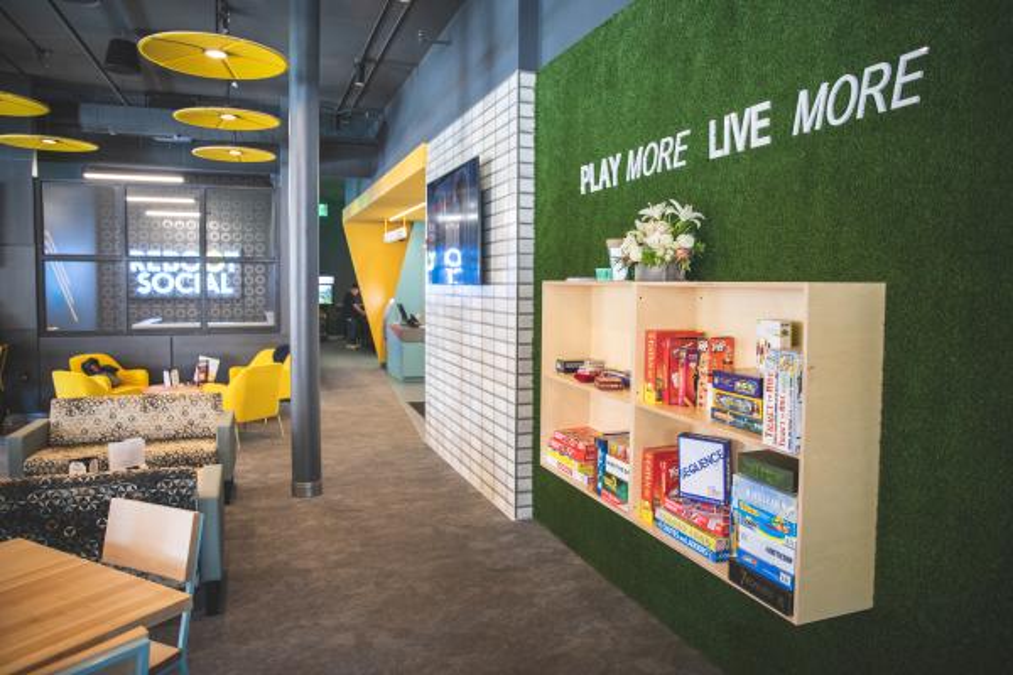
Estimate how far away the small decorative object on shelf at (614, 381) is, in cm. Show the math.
Endpoints: (594, 378), (630, 381)
Actual span ≈ 17.9 cm
Span in the image = √((630 - 594)² + (381 - 378)²) = 36 px
Focal length ≈ 720 px
Distance = focal length · actual span / span in the image = 720 · 17.9 / 36 = 358.0 cm
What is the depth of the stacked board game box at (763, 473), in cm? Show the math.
Endpoints: (736, 457), (798, 478)
Actual span ≈ 22.4 cm
Span in the image = √((798 - 736)² + (478 - 457)²) = 65 px
Distance = focal length · actual span / span in the image = 720 · 22.4 / 65 = 248.1 cm
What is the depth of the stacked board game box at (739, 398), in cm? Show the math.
Endpoints: (736, 371), (736, 428)
Actual span ≈ 20.3 cm
Span in the image = 428 - 371 = 57 px
Distance = focal length · actual span / span in the image = 720 · 20.3 / 57 = 256.4 cm
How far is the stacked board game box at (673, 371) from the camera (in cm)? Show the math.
Endpoints: (673, 328), (673, 405)
Actual span ≈ 32.3 cm
Span in the image = 405 - 328 = 77 px
Distance = focal length · actual span / span in the image = 720 · 32.3 / 77 = 302.0 cm
